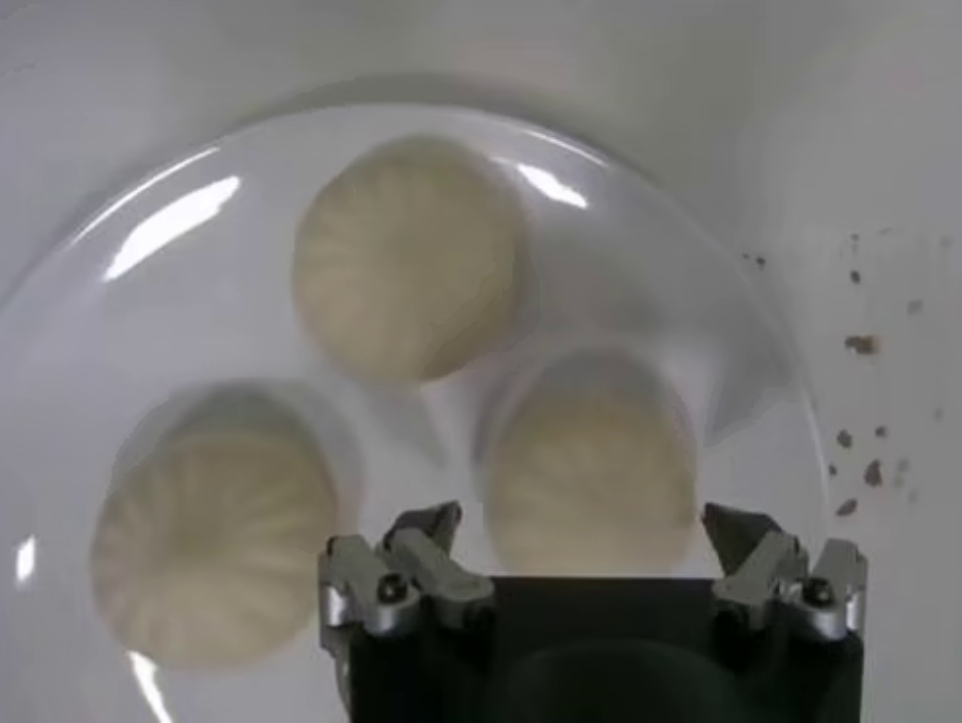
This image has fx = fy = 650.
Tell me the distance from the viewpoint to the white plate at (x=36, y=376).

~21.4 centimeters.

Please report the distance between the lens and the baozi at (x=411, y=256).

~21.9 centimeters.

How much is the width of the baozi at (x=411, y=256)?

~8.6 centimeters.

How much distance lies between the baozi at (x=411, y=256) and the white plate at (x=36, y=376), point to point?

~13.2 centimeters.

